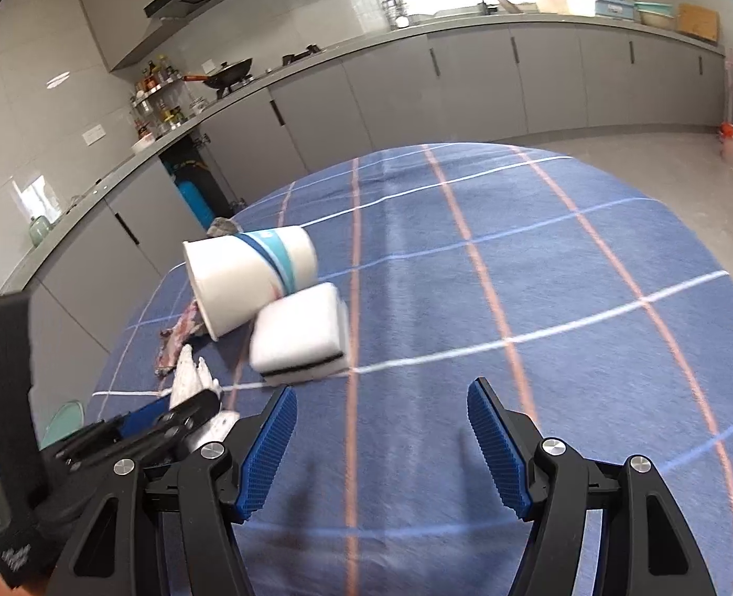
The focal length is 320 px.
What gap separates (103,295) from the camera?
77.5 centimetres

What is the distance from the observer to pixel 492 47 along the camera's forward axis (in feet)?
3.71

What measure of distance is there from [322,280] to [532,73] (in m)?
1.72

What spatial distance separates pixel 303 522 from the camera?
0.423ft

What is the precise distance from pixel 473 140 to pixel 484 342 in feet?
5.49

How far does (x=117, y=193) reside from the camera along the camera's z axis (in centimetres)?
86.7

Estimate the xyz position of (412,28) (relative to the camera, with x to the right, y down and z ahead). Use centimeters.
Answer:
(19.6, -124.0, 109.6)

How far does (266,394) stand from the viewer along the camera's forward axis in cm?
19.6

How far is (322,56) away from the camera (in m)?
1.20

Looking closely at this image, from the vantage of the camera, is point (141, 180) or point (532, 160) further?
point (141, 180)

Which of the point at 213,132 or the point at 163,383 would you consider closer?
the point at 163,383

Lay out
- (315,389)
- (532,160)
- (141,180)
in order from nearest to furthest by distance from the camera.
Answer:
1. (315,389)
2. (532,160)
3. (141,180)

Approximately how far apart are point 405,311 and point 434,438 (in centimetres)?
8.7

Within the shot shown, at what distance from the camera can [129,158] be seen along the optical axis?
143.2 cm

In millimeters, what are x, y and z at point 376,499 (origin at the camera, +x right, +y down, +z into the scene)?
(4, 92, 128)

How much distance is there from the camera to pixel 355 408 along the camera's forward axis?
169mm

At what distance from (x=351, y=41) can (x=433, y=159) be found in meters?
1.81

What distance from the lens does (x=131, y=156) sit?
1.44 meters

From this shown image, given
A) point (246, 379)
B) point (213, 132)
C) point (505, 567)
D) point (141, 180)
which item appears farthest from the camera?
point (213, 132)

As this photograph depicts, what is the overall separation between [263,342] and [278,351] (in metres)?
0.01

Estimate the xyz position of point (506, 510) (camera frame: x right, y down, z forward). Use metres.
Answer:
(0.058, 0.089, 0.104)

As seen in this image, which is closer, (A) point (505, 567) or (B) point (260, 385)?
(A) point (505, 567)

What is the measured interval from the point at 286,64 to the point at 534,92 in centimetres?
132.1
